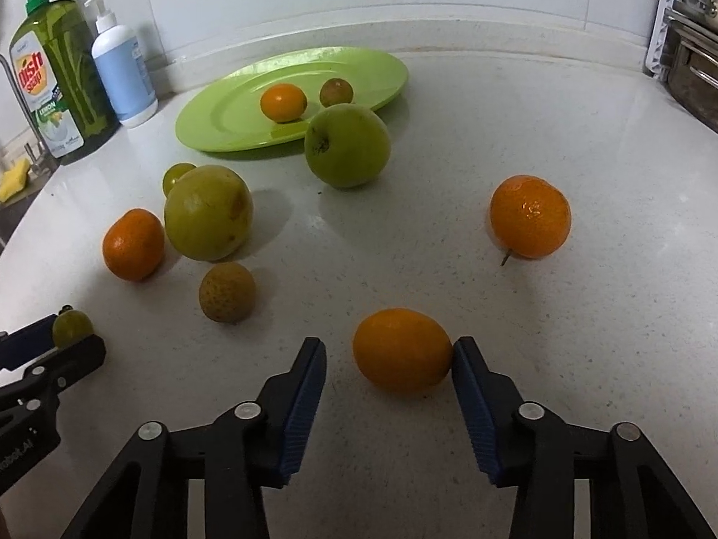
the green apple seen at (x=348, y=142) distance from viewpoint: 172 millimeters.
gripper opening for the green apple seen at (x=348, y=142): 48 millimeters.
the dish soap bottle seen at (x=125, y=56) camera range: 255 millimeters.
